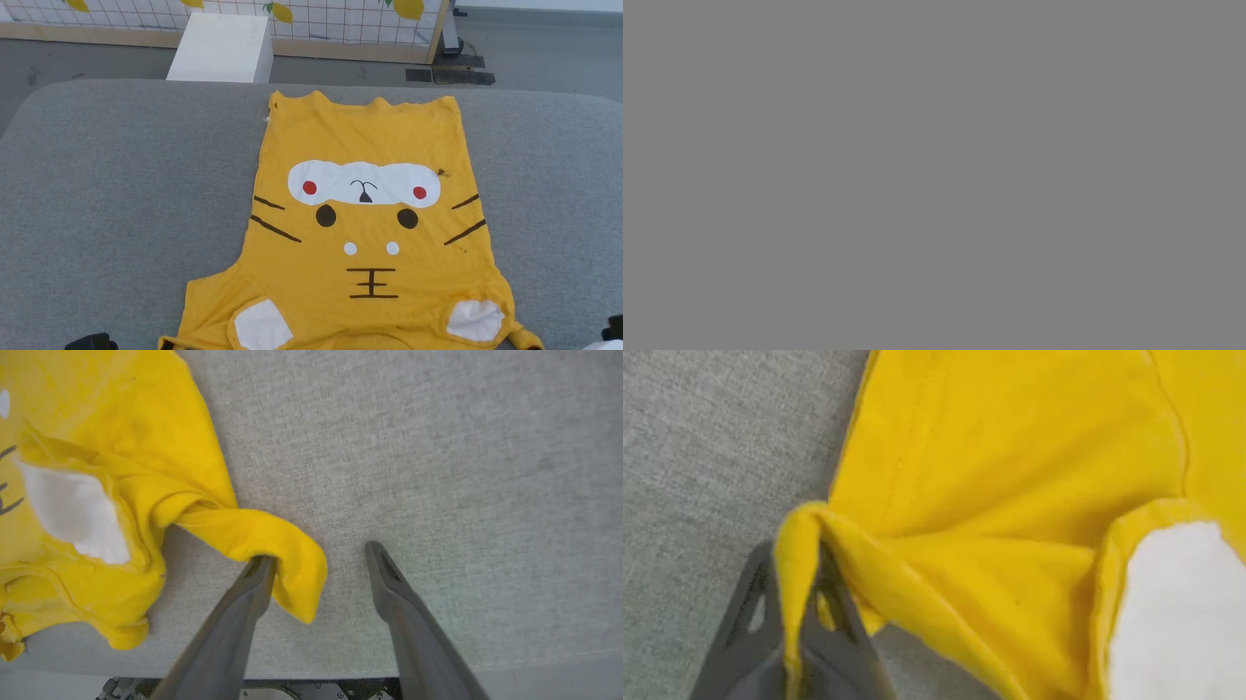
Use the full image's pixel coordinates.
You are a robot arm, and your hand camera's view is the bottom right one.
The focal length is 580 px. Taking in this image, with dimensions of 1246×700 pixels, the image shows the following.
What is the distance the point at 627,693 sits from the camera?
0.120 m

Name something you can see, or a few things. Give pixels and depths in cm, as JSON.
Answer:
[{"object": "sleeve", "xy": [993, 446], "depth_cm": 16.9}]

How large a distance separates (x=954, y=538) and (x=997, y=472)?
0.096 ft

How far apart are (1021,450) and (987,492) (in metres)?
0.017

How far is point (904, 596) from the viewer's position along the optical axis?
0.400 ft

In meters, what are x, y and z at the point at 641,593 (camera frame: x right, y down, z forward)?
(-0.067, 0.016, 0.122)

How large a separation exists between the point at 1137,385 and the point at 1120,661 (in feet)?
0.272

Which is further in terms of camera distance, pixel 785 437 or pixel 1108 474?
pixel 1108 474

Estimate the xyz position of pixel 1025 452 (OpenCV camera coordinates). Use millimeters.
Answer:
(24, -21, 173)

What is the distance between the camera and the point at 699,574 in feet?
0.424

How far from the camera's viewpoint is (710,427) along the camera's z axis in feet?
0.431

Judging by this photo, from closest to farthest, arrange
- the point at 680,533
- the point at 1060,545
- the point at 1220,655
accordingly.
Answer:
the point at 680,533, the point at 1060,545, the point at 1220,655

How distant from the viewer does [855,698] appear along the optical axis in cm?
7.2

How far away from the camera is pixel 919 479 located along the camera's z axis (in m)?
0.155

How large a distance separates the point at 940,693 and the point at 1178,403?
0.389 ft

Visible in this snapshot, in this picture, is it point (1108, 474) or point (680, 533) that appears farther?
point (1108, 474)

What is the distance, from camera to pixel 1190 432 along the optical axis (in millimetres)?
205

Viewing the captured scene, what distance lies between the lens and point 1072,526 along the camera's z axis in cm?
17.5
